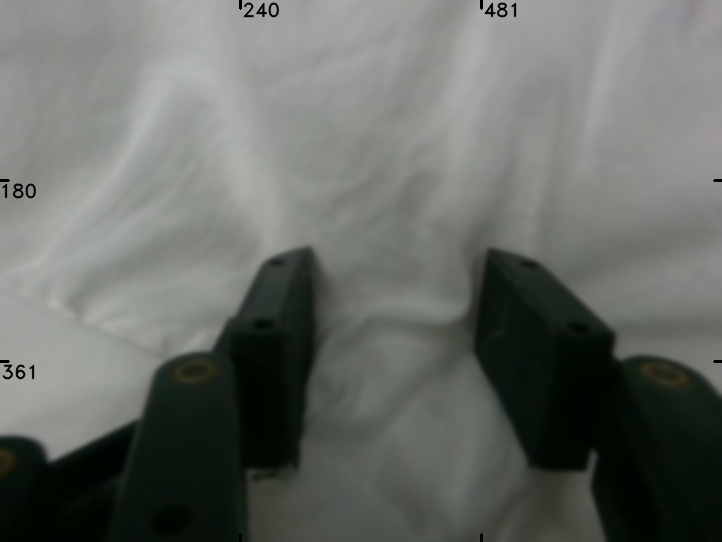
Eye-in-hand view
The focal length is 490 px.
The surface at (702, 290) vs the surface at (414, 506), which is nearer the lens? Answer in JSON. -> {"value": "surface at (414, 506)"}
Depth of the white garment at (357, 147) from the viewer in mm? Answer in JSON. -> {"value_mm": 158}
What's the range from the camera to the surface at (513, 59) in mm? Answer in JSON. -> {"value_mm": 157}
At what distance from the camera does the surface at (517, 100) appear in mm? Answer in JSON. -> {"value_mm": 156}
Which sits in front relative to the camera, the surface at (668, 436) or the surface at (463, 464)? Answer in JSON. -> {"value": "surface at (668, 436)"}
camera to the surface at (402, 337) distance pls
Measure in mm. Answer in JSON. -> {"value_mm": 141}
